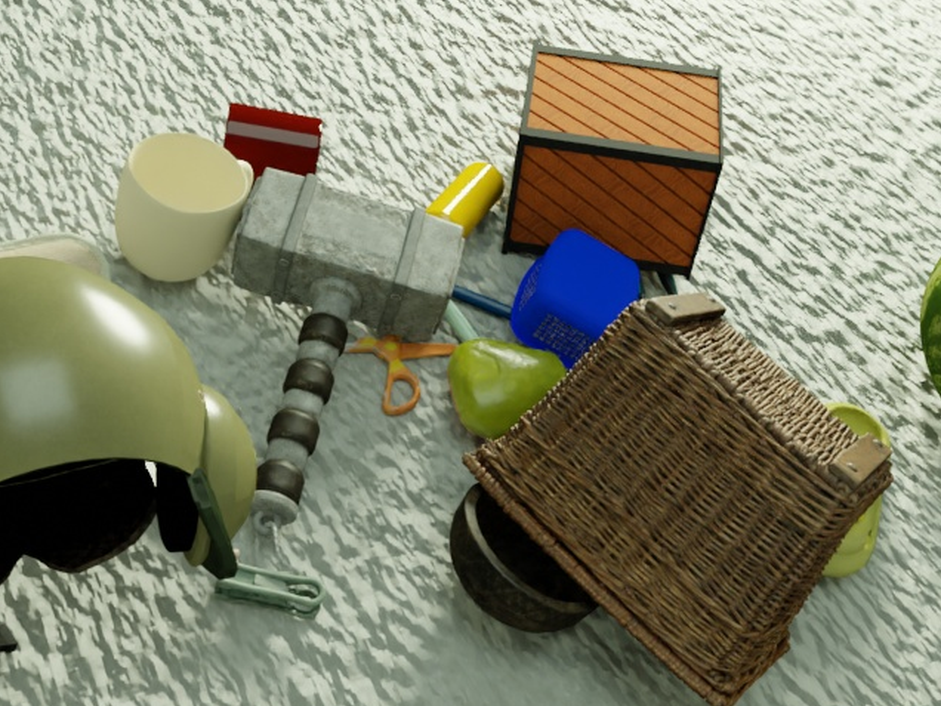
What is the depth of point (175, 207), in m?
1.060
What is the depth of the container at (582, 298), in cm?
116.8
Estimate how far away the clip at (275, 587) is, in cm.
93.4
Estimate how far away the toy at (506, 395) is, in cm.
109.5
